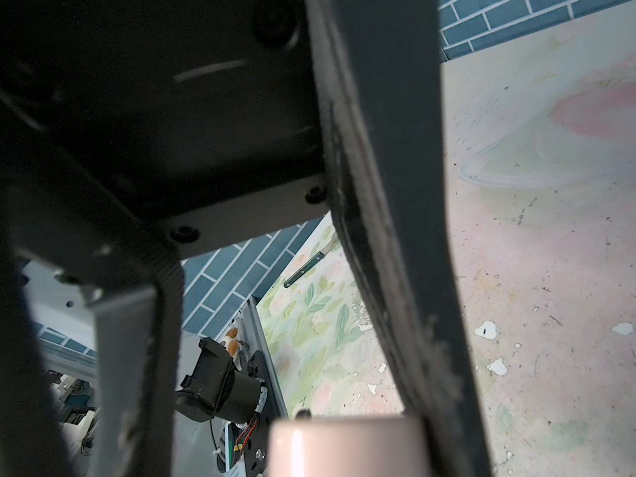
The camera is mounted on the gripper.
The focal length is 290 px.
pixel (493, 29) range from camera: 58.7 centimetres
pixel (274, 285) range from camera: 70.3 centimetres
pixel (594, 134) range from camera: 29.8 centimetres
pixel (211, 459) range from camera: 49.2 centimetres
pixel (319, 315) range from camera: 49.6 centimetres
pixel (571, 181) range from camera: 28.8 centimetres
